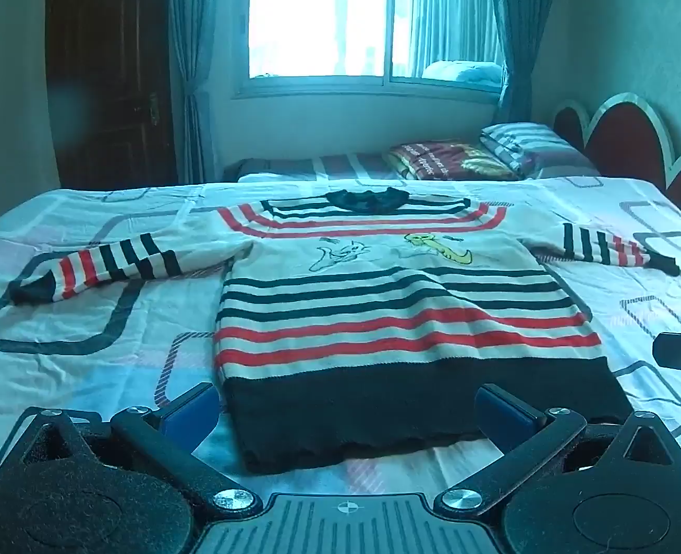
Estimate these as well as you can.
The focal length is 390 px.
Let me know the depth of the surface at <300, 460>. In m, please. about 0.272 metres
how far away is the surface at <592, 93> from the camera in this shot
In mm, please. about 1790 millimetres
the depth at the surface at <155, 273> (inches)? about 19.4 inches
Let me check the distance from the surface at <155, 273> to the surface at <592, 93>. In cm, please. about 243.9 centimetres
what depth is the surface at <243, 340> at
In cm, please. about 38.6 centimetres
